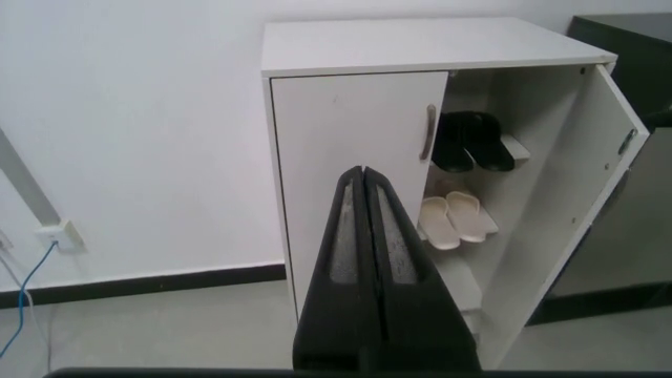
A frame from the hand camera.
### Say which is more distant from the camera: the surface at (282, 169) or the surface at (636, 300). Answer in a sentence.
Between the surface at (282, 169) and the surface at (636, 300), the greater distance from the camera belongs to the surface at (636, 300).

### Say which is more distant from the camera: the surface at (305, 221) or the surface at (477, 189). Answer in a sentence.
Between the surface at (305, 221) and the surface at (477, 189), the greater distance from the camera belongs to the surface at (477, 189).

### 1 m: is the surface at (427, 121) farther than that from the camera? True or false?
false

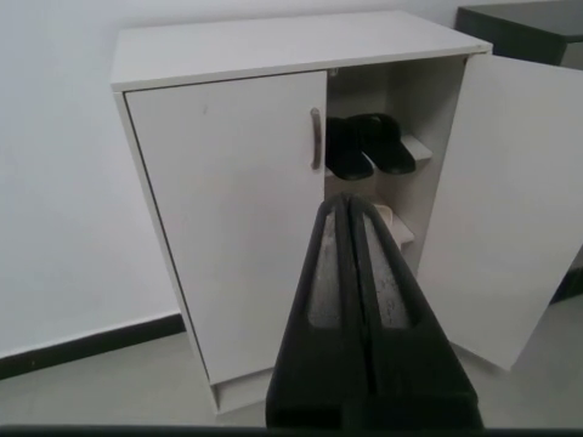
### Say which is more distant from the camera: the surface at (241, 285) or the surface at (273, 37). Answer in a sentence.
Between the surface at (241, 285) and the surface at (273, 37), the greater distance from the camera belongs to the surface at (241, 285).

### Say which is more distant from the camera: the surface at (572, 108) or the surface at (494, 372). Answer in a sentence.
Between the surface at (572, 108) and the surface at (494, 372), the greater distance from the camera belongs to the surface at (494, 372).

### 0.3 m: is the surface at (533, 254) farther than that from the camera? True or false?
true

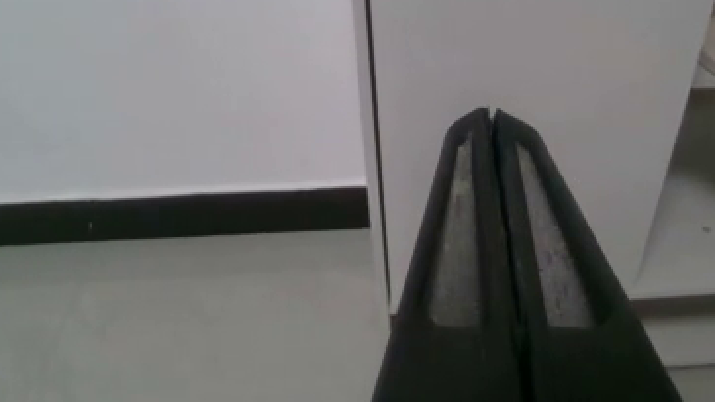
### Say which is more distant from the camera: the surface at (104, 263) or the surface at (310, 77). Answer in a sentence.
Between the surface at (104, 263) and the surface at (310, 77), the greater distance from the camera belongs to the surface at (104, 263).

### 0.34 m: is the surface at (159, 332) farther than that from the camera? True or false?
true

